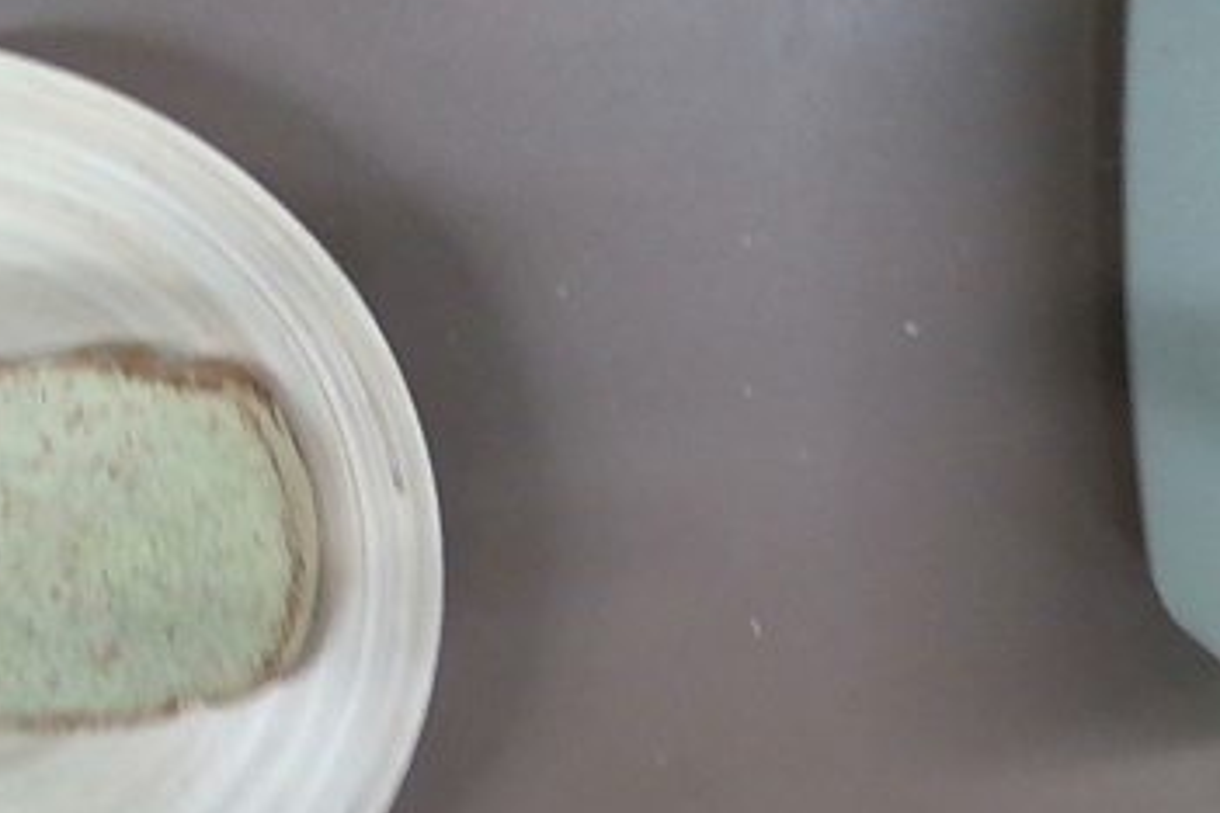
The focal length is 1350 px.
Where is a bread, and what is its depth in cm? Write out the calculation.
Position in the image: (64, 540)
Opposite edges: (36, 359), (84, 724)
Size in the image = √((84 − 36)² + (724 − 359)²) = 368 px
True size ≈ 11.6 cm
Distance = focal length × true size ÷ size in the image = 1350 × 11.6 ÷ 368 = 42.6 cm
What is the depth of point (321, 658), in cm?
41.5
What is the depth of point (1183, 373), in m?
0.38
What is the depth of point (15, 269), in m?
0.39
